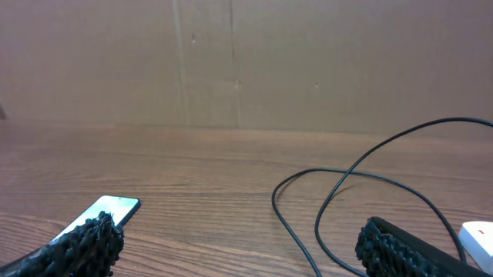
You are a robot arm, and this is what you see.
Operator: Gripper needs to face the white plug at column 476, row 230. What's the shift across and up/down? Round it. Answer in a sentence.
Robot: To face the white plug at column 476, row 230 head-on, the hand should translate 27 centimetres to the right and 15 centimetres down.
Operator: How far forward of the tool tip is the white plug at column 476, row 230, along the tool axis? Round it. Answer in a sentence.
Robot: Measured along the approach axis, the fingertips are short of the white plug at column 476, row 230 by 15 centimetres.
